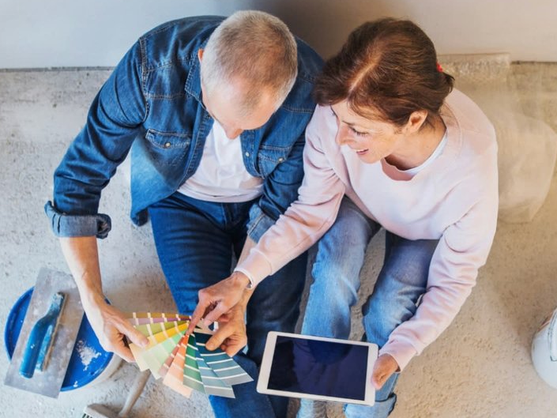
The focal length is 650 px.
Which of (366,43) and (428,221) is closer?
(366,43)

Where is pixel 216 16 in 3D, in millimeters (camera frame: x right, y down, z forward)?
(-121, -382, 1322)

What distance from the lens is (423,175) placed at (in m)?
1.19

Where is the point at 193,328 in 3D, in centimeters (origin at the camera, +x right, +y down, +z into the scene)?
(-17, 24, 129)

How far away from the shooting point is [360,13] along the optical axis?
4.97 ft

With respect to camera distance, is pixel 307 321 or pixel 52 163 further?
pixel 52 163

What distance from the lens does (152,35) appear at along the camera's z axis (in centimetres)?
126

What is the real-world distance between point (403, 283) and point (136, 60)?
2.26ft

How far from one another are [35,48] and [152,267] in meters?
0.65

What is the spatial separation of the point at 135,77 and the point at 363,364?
0.70 meters

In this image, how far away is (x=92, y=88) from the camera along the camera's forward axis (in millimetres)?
1835

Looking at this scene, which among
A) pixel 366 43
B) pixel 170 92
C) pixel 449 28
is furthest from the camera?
pixel 449 28

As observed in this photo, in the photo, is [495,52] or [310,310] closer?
[310,310]

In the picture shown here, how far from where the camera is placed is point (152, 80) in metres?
1.25

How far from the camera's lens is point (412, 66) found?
101 cm

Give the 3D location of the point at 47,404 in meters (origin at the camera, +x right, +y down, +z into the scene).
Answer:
(-0.57, 0.48, 1.61)

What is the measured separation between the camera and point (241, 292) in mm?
1328

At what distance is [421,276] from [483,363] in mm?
387

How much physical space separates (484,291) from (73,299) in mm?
1005

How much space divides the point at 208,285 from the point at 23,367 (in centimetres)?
47

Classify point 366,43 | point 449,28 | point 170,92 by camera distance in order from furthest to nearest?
point 449,28 > point 170,92 > point 366,43

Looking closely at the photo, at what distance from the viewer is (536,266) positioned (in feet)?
5.29

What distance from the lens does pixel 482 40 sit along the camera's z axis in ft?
5.33
